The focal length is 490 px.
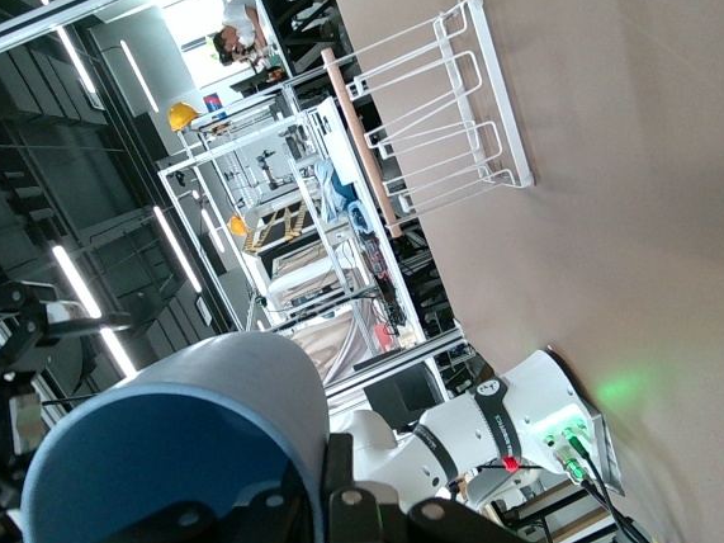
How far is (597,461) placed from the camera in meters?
0.771

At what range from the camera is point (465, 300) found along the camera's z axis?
52.70 inches

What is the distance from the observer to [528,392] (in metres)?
0.796

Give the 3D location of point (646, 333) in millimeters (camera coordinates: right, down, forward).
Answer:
(304, 66, 523)

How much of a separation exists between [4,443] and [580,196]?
57.0cm

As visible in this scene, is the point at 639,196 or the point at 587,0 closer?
the point at 587,0

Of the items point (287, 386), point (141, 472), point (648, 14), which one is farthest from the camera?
point (648, 14)

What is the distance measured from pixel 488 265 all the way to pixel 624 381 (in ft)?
1.332

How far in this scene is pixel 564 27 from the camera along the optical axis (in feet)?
1.448

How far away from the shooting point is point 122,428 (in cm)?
16.4

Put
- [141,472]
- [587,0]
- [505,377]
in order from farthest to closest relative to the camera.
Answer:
[505,377] → [587,0] → [141,472]

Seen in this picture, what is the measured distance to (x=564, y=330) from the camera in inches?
29.20

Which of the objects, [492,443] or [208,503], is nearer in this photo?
[208,503]

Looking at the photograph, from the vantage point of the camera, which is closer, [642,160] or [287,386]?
[287,386]

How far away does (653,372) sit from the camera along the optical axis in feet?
1.769

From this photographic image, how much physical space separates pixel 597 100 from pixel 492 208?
15.24 inches

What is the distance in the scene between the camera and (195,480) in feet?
0.621

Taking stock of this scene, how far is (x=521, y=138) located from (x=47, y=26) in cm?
113.4

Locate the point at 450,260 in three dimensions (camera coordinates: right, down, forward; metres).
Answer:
(0.236, -0.029, 1.313)

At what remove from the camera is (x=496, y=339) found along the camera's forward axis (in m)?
1.187

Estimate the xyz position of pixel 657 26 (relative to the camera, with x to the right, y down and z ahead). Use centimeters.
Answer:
(20.6, -17.1, 34.4)

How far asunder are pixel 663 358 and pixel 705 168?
23.5cm
